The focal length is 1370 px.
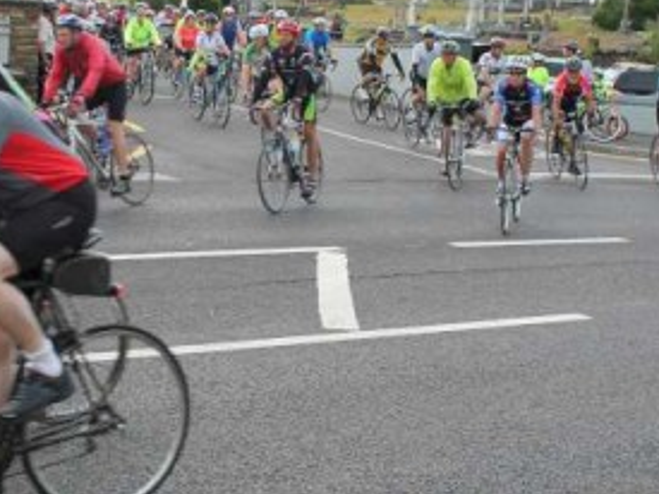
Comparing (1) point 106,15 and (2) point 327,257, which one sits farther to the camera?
(1) point 106,15

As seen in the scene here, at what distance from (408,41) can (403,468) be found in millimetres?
46250

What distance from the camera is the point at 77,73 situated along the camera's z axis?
45.6 ft

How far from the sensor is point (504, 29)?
252 feet

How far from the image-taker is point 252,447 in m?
6.53

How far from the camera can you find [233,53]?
29.0 metres

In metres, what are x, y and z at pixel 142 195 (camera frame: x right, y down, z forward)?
(-2.05, -0.57, 14.94)

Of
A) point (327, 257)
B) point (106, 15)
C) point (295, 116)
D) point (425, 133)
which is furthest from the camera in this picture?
point (106, 15)

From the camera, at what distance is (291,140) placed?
15.1 meters

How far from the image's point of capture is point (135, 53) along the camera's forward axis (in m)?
28.3

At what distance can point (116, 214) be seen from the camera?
1382 cm

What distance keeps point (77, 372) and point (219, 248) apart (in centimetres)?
687

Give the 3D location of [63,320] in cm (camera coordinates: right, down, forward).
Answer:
(-106, 29, 542)

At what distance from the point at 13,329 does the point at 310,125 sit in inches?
413

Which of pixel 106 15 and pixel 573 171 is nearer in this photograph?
pixel 573 171

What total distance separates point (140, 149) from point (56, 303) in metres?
10.2

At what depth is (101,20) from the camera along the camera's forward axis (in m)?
32.1

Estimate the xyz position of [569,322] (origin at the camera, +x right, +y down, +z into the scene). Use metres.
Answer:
(1.72, 0.54, 10.14)

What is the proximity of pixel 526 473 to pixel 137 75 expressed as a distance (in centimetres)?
2385

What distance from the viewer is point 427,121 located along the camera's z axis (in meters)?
24.5

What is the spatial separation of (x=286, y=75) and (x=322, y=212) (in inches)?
62.2

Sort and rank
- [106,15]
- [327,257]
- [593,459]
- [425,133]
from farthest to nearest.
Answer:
1. [106,15]
2. [425,133]
3. [327,257]
4. [593,459]

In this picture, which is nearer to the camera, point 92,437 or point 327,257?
point 92,437
